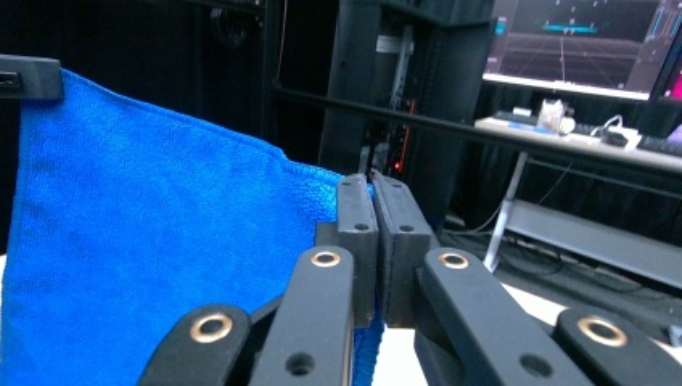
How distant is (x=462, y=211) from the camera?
207.2 centimetres

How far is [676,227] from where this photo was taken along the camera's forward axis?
1.547 metres

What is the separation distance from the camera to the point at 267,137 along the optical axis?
5.244ft

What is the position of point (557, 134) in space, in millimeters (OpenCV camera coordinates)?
(714, -192, 1144)

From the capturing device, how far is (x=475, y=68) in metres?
1.452

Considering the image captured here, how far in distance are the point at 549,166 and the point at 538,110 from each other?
277mm

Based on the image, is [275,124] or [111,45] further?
[275,124]

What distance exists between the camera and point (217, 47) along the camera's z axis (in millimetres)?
1393

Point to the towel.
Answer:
(145, 266)

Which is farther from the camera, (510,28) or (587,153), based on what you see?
(510,28)

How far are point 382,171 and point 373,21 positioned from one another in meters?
0.885

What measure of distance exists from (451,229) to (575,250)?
685 mm

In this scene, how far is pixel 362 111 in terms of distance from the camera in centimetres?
126.9

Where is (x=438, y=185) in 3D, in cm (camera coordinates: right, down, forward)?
(48.2, -3.4, 172.3)

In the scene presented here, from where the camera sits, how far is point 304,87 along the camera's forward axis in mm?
1503

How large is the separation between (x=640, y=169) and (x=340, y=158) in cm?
113.7

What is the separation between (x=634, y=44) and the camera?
1223 mm

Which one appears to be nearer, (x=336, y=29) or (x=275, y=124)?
(x=336, y=29)
